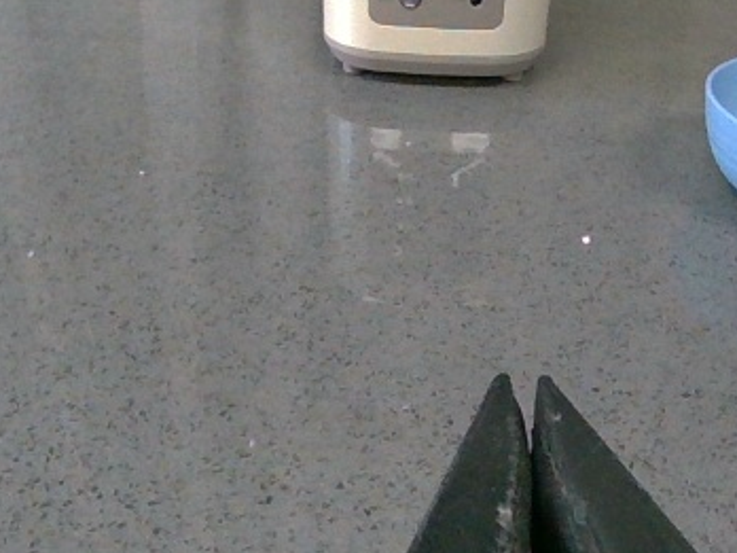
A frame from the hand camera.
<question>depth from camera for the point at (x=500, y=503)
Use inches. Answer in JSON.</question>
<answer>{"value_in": 3.0}</answer>
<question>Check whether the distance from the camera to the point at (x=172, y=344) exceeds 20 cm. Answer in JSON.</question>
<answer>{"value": true}</answer>
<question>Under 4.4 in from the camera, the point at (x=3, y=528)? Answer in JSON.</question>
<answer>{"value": false}</answer>
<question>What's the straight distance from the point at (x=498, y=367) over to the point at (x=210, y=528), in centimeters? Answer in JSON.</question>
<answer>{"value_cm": 12.3}</answer>
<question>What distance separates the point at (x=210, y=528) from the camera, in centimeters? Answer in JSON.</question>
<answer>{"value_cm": 27.0}</answer>
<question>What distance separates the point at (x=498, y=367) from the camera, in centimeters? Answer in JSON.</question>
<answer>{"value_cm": 33.0}</answer>
